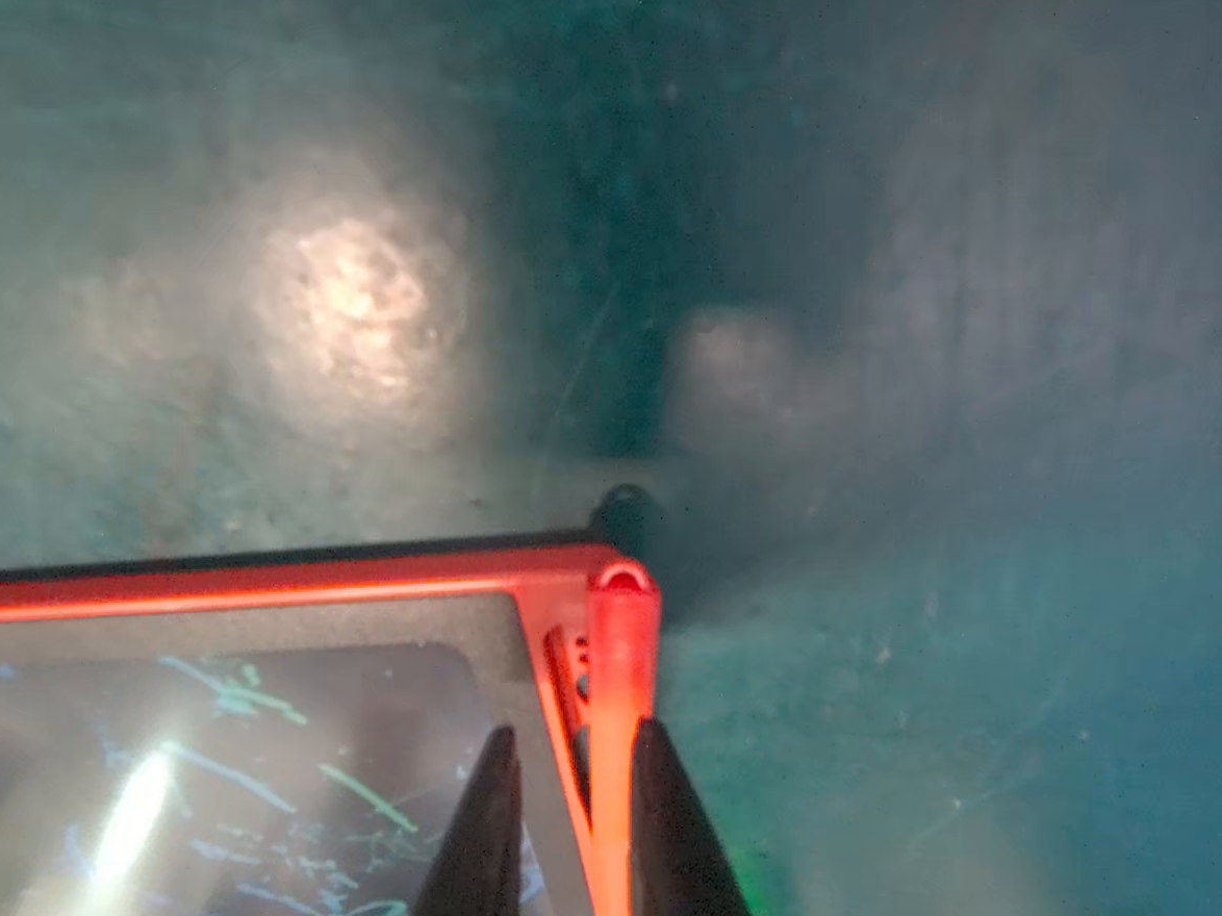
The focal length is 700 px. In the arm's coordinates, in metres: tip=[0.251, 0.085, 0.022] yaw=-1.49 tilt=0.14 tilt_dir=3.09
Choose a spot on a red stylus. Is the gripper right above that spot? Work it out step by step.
Red stylus: at (621, 644)
Spot straight below the gripper: (568, 706)
Gap right in the image ~ 0.007 m
Gap up in the image ~ 0.017 m
Image right, in the arm's axes = (cos(yaw), sin(yaw)) = (cos(-1.49), sin(-1.49)) = (0.081, -0.997)
Image up, in the arm's axes = (-sin(yaw), cos(yaw)) = (0.997, 0.081)
Move = gap right * image right + gap up * image up = 0.007 * (0.081, -0.997) + 0.017 * (0.997, 0.081) = (0.018, -0.006) m
Goal = tip + move = (0.251, 0.085) + (0.018, -0.006) = (0.269, 0.079) m
Length of the move = sqrt(0.018**2 + (-0.006)**2) = 0.019 m
Lined up (within 0.02 m)? 0.019 < 0.02, so yes
